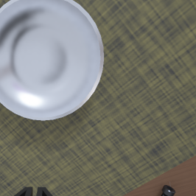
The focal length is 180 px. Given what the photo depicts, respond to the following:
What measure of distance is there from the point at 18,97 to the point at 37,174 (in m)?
0.110

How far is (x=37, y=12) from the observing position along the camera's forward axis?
16.8 centimetres

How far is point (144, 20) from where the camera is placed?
0.642ft

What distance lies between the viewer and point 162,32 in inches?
7.91

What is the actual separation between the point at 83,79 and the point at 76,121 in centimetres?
5.2

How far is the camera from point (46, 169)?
221 mm

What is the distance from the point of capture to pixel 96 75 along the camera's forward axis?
6.90 inches

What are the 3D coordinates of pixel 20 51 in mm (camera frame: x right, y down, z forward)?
(-82, -50, 180)

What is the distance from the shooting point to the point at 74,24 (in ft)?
0.573

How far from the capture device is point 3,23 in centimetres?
15.9

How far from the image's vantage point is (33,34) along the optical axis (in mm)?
179

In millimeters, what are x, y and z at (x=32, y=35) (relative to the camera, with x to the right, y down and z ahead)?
(-67, -65, 179)

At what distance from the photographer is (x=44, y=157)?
21.7 centimetres

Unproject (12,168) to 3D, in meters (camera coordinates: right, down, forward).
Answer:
(-0.111, 0.093, 0.215)
